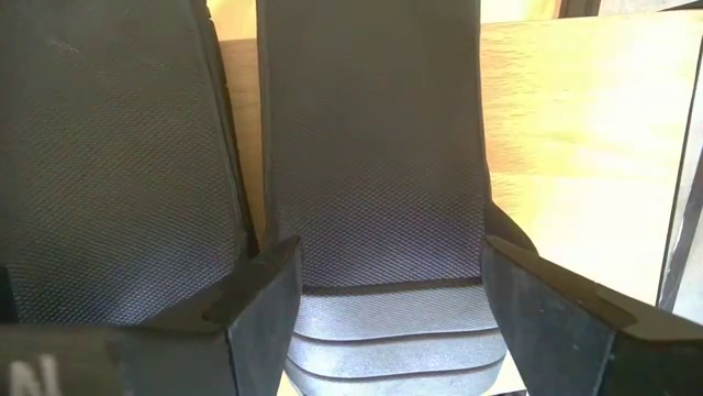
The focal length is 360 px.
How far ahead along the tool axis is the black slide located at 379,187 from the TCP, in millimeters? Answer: 20
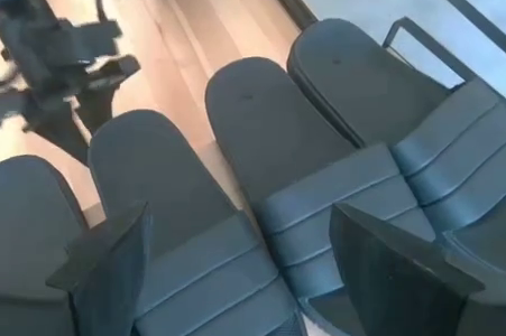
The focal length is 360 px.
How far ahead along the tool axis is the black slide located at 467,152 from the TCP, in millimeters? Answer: 115
